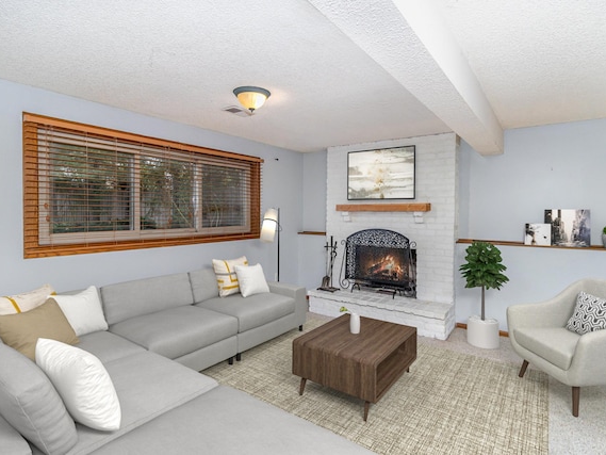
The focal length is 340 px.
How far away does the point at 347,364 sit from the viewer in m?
2.37

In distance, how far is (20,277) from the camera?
2.82m

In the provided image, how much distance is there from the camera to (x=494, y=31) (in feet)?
6.01

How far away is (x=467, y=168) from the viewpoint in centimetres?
433

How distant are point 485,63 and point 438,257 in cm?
255

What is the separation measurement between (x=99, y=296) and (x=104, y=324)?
0.27 m

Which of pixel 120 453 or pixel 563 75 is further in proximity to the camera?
pixel 563 75

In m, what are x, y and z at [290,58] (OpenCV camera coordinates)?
(-0.08, -1.10, 2.19)

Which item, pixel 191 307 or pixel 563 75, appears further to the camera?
pixel 191 307

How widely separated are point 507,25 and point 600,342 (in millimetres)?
2168

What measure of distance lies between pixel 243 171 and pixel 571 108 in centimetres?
377

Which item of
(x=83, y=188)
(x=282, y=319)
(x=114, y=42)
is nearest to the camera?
(x=114, y=42)

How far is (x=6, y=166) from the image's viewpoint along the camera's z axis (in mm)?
2734

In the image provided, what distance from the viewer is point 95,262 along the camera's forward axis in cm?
324

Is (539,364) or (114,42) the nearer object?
(114,42)

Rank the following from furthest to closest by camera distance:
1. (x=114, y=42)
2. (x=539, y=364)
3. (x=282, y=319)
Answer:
1. (x=282, y=319)
2. (x=539, y=364)
3. (x=114, y=42)

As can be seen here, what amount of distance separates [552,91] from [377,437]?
298 cm

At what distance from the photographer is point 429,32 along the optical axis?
156 cm

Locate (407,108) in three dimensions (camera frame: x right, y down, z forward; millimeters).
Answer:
(993, -1132, 3161)

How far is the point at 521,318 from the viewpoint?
2891 millimetres

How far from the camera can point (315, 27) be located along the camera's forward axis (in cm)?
182

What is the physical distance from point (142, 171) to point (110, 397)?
262 cm

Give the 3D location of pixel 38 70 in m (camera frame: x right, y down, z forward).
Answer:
(-1.91, -1.14, 2.51)
